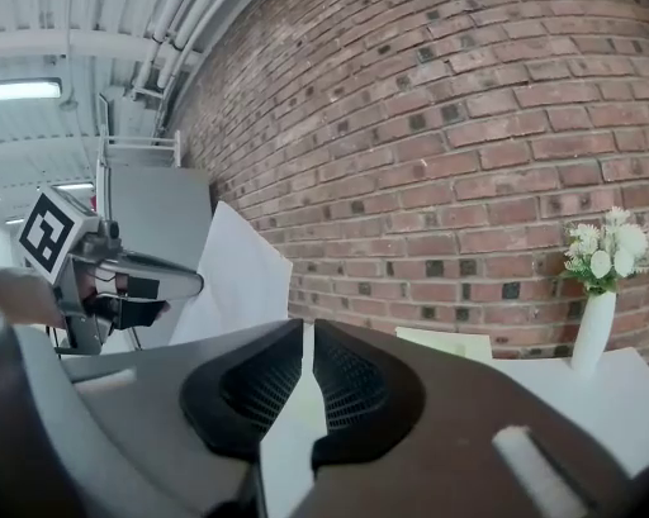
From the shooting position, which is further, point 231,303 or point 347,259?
point 347,259

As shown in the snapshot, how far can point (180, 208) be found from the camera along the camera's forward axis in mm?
758

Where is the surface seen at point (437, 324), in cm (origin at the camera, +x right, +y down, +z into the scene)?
(29.3, 17.6, 46.0)

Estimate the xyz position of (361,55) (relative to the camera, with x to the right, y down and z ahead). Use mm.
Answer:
(122, -571, 360)

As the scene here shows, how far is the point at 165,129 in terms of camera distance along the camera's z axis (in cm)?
153.3

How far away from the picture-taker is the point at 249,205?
79.4 centimetres

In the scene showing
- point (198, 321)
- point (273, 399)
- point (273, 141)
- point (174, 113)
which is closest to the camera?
point (273, 399)

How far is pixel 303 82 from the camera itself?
48.5 cm

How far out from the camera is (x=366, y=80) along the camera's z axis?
383 mm

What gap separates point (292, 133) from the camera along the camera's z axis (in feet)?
1.863

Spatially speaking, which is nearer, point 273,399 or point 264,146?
point 273,399

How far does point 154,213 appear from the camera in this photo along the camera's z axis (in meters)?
0.653

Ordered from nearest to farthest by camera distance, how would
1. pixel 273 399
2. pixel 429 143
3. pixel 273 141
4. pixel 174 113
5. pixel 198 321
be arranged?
1. pixel 273 399
2. pixel 198 321
3. pixel 429 143
4. pixel 273 141
5. pixel 174 113

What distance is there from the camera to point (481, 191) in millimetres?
335

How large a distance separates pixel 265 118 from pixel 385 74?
1.622 ft

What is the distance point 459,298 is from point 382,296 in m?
0.200

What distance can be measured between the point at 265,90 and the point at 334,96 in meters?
0.368

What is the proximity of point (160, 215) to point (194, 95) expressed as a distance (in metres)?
1.156

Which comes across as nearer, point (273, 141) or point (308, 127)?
point (308, 127)

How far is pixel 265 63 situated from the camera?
54.3cm

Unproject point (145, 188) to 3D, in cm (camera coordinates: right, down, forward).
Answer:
(-79.4, -28.9, 60.1)

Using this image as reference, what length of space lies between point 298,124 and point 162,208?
0.715 m

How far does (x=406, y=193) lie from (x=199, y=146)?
134.8cm
